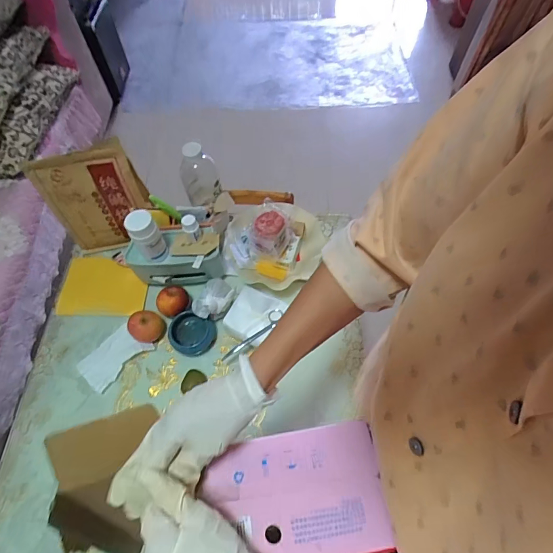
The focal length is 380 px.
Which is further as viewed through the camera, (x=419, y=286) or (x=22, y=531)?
(x=22, y=531)

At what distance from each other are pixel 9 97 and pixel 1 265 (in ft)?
1.73

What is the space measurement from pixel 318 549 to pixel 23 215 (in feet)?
4.02

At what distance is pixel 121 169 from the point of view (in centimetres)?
77.5

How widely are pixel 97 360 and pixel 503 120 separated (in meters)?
0.81

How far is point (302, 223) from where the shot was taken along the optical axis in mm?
878

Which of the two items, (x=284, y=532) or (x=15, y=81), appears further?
(x=15, y=81)

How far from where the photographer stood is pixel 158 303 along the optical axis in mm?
804

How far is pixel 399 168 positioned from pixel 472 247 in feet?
0.41

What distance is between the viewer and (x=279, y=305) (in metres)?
0.78

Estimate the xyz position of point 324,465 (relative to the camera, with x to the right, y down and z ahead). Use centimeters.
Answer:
(4.8, 18.6, 37.1)

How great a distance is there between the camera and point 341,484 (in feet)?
1.18

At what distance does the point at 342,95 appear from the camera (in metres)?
2.00

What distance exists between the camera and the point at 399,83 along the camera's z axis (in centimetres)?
207.8

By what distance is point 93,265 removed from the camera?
88.5 cm

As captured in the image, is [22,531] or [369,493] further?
[22,531]

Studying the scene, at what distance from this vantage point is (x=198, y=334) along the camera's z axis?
0.81 meters

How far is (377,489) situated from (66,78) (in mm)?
1643

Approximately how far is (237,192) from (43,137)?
2.585 feet

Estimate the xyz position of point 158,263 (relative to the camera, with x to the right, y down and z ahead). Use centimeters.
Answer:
(-24.3, -2.6, 78.0)

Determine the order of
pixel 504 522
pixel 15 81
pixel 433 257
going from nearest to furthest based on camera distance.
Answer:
pixel 504 522, pixel 433 257, pixel 15 81

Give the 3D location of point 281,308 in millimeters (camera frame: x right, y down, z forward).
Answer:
(10, 65, 779)

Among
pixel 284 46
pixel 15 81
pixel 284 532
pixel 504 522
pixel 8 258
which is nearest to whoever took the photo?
pixel 504 522
